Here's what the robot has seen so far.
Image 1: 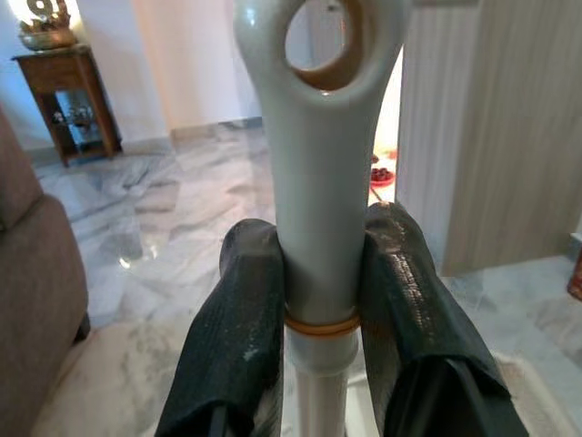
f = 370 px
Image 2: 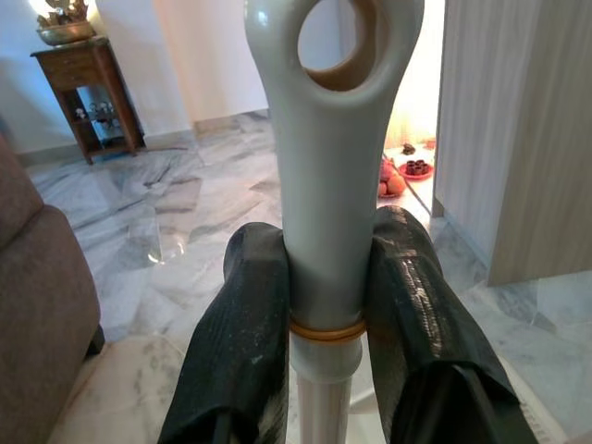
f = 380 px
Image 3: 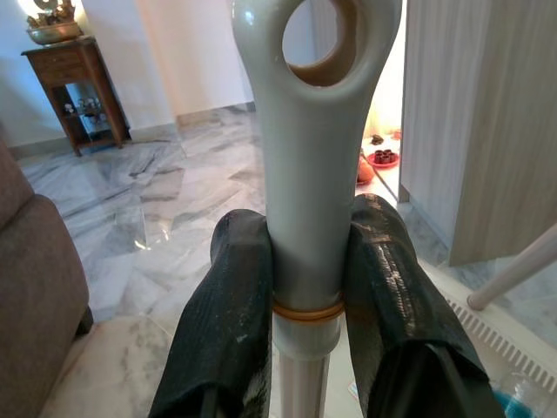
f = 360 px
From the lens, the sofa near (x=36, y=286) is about 83 cm away.
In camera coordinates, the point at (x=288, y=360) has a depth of 11 cm.
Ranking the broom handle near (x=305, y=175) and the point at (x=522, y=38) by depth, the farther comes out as the point at (x=522, y=38).
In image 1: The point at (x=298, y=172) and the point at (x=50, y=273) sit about 103 cm from each other.
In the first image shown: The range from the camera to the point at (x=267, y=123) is 7 cm.
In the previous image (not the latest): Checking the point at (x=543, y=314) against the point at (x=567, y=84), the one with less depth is the point at (x=567, y=84).
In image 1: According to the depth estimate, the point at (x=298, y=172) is 7 cm from the camera.
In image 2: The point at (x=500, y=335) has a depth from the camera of 95 cm.
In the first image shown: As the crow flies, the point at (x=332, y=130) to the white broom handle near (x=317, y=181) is 1 cm.
